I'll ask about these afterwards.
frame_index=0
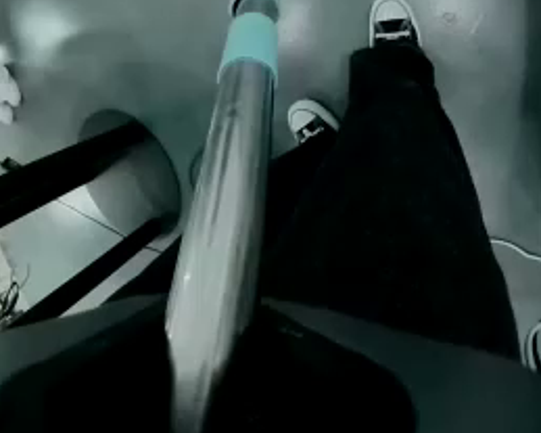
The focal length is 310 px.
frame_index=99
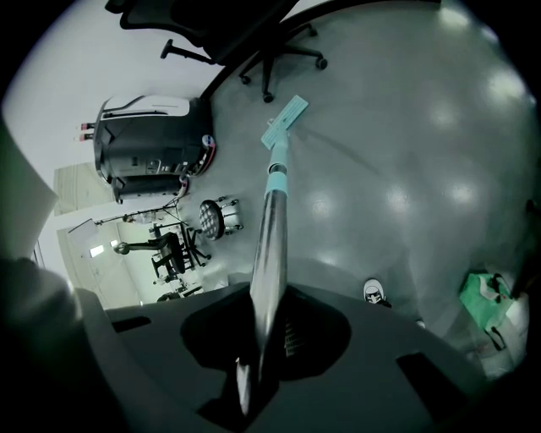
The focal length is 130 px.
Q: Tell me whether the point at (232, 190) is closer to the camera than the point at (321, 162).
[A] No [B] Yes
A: [A] No
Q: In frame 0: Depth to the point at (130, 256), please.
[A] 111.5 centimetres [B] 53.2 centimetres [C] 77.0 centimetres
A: [A] 111.5 centimetres
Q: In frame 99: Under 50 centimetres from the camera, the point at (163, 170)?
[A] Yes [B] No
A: [B] No
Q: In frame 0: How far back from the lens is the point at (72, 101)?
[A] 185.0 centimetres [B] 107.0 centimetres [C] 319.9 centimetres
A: [B] 107.0 centimetres
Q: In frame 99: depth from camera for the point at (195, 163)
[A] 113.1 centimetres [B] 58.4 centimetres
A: [A] 113.1 centimetres
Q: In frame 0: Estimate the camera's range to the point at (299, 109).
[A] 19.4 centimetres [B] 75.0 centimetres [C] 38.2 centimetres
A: [B] 75.0 centimetres
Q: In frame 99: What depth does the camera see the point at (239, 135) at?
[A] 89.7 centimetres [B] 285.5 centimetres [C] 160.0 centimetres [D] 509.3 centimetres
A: [A] 89.7 centimetres
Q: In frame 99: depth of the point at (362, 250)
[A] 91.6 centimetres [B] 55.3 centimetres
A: [B] 55.3 centimetres
